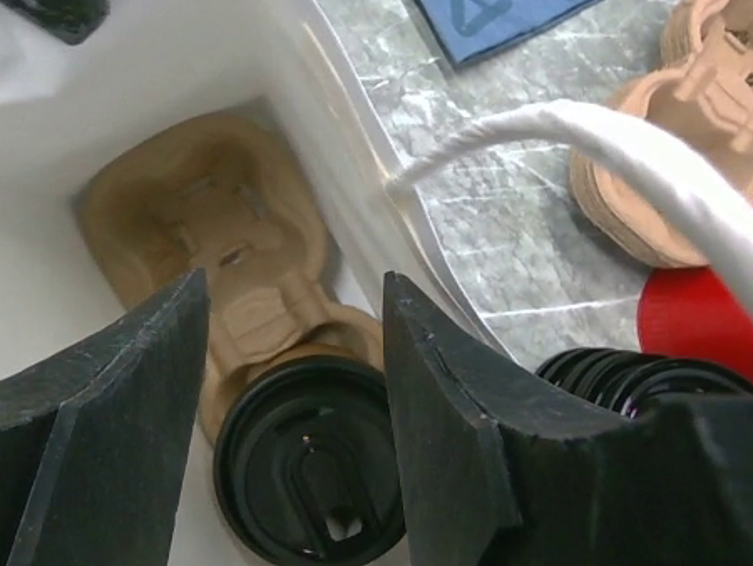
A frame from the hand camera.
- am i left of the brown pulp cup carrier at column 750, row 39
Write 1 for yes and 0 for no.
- 1
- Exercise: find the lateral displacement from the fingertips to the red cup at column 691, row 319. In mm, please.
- Close to 228 mm right.
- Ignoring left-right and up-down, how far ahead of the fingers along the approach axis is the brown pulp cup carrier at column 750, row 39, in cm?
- 29.6 cm forward.
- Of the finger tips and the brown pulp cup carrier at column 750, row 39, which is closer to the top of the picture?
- The brown pulp cup carrier at column 750, row 39 is closer to the top edge than the finger tips.
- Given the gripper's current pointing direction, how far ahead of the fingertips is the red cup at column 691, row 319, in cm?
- 11.9 cm more.
